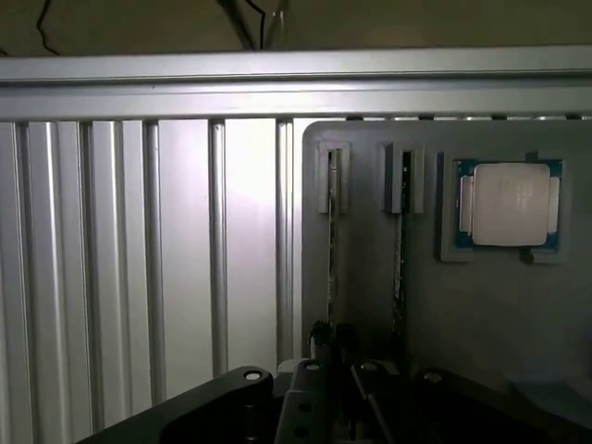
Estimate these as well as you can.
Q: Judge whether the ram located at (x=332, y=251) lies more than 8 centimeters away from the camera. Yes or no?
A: Yes
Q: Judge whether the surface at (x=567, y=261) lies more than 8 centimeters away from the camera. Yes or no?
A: Yes
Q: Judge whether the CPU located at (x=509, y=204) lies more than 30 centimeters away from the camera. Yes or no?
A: No
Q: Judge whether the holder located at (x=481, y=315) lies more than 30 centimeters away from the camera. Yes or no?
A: No
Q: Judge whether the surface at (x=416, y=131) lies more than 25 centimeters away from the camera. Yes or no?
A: No
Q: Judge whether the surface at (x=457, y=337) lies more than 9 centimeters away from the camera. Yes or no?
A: Yes
